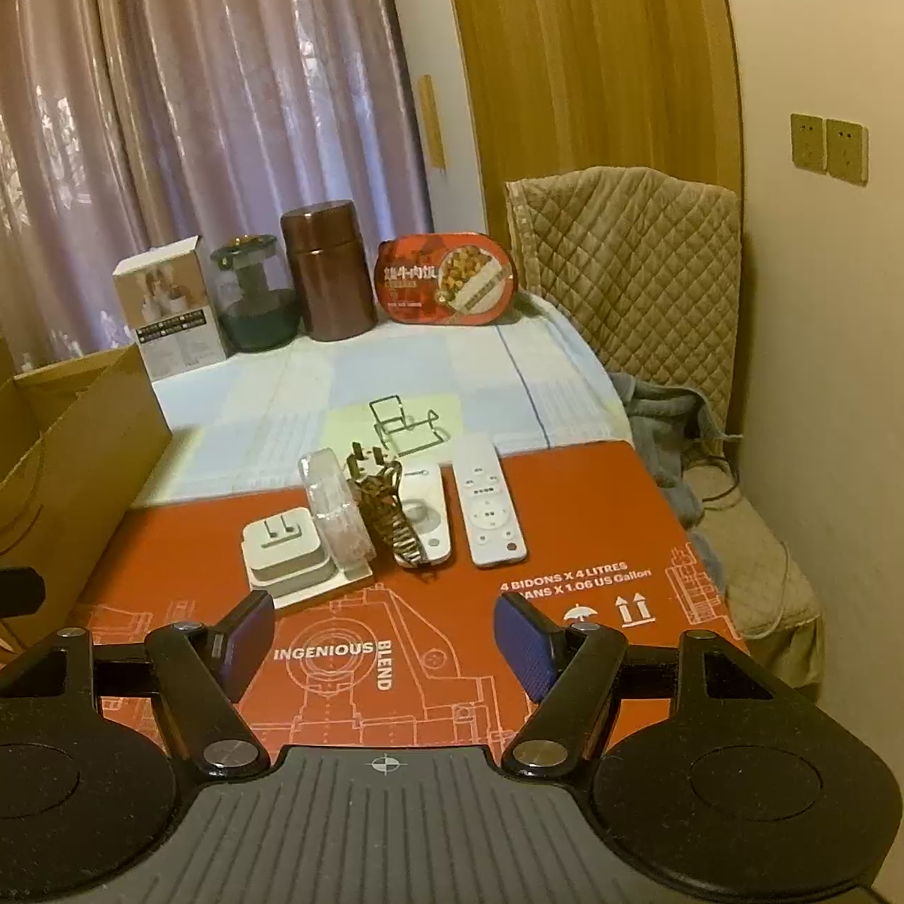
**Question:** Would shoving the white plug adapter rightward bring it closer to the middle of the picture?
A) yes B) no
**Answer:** A

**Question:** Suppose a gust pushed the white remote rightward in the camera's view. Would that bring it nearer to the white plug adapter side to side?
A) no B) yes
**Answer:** A

